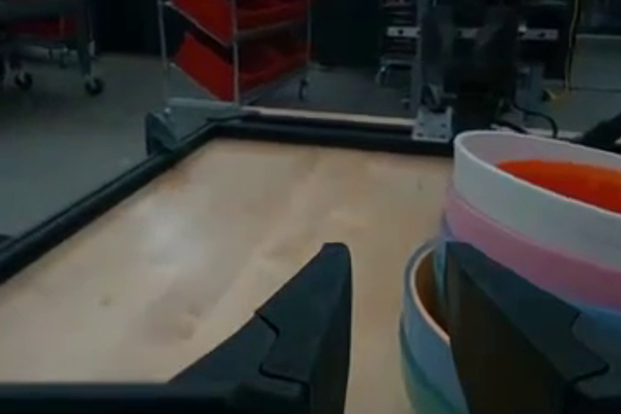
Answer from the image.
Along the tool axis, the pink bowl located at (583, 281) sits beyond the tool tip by 0.070 meters.
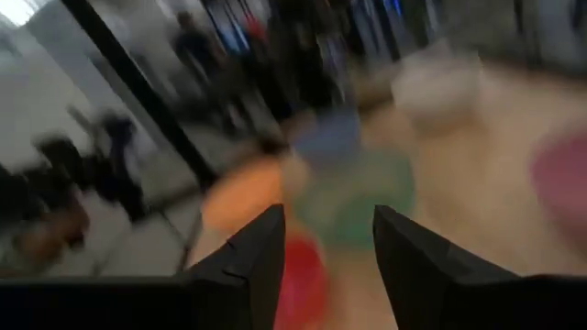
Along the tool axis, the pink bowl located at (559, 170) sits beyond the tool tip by 0.182 meters.
